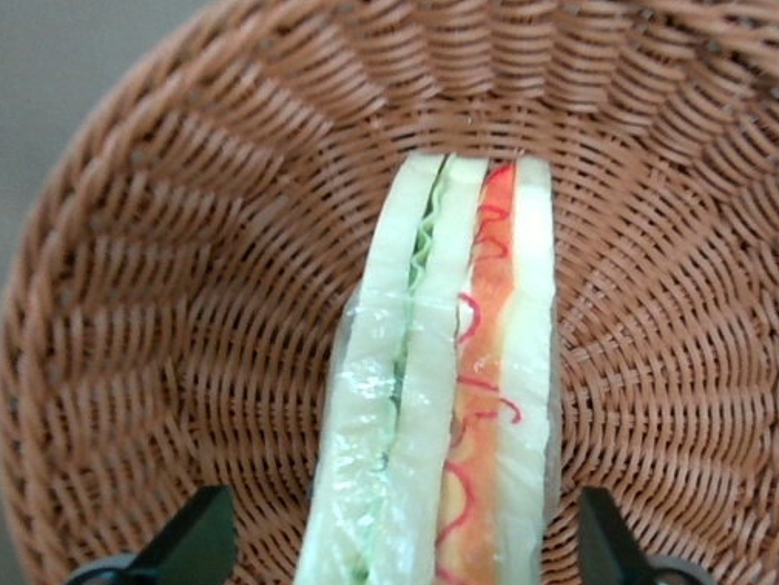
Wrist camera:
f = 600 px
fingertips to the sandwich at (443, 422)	42 millimeters
